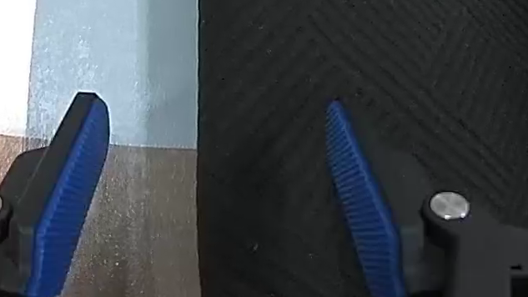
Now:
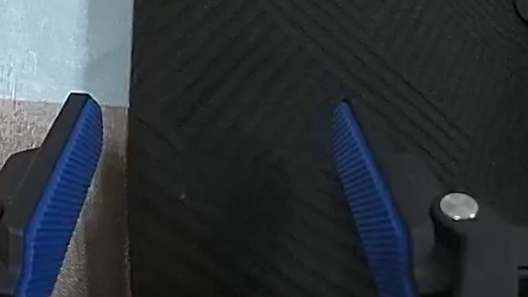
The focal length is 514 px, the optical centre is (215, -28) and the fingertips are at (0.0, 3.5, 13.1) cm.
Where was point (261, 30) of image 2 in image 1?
[321, 75]
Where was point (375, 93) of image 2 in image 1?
[428, 131]
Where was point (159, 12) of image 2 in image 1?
[222, 60]
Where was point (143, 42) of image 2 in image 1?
[207, 89]
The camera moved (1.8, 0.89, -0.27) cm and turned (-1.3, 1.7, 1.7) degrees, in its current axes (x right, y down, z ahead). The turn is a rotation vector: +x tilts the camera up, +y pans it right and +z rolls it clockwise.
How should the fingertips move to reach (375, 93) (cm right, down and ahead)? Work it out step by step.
In image 1: (428, 131)
Lens distortion: too large to triangulate
Depth ≈ 16.3 cm
Right of the camera ≈ 5.4 cm
Down from the camera ≈ 4.1 cm
Offset = (right, down, depth) − fingertips = (5.4, 4.1, 16.3) − (0.0, 3.5, 13.1) = (5.4, 0.6, 3.2) cm
Between the fingers? no
